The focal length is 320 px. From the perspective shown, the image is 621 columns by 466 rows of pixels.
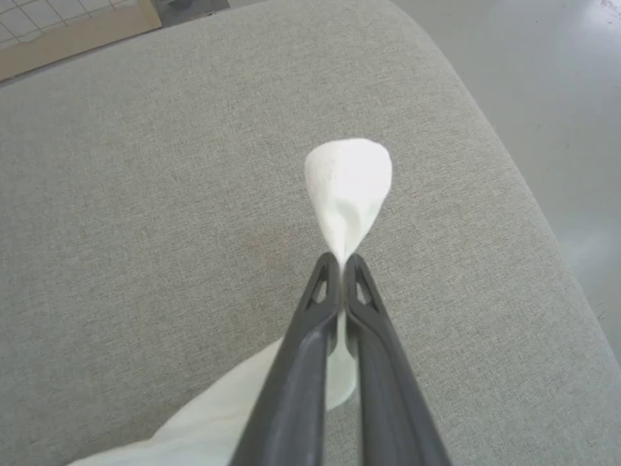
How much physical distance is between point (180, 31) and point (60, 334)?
243 millimetres

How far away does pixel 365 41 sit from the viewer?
25.4 centimetres

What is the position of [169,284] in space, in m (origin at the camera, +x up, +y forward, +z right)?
(-0.030, 0.191, -0.083)

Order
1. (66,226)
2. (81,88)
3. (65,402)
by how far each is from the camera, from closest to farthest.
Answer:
(65,402) < (66,226) < (81,88)

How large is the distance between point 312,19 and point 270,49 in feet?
0.167

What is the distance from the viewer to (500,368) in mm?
172

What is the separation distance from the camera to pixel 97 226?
0.666 feet

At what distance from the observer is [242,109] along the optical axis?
0.229 meters

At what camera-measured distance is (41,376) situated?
0.177 meters

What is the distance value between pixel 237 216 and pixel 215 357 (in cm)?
8.4

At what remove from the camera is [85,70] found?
0.253 meters

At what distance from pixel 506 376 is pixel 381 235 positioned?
0.351 feet

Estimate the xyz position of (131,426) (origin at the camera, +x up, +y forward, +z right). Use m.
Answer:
(-0.104, 0.173, -0.096)

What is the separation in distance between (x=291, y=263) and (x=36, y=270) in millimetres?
155

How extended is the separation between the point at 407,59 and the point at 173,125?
7.32 inches

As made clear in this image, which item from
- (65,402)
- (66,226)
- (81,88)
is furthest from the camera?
(81,88)

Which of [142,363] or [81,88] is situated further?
[81,88]

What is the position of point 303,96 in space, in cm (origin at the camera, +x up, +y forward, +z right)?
(10.1, 23.3, -0.5)

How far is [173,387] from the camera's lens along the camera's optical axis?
0.582ft

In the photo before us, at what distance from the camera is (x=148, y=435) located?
0.173 meters

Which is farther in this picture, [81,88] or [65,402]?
[81,88]

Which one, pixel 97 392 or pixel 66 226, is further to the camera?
pixel 66 226

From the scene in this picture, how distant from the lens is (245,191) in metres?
0.209
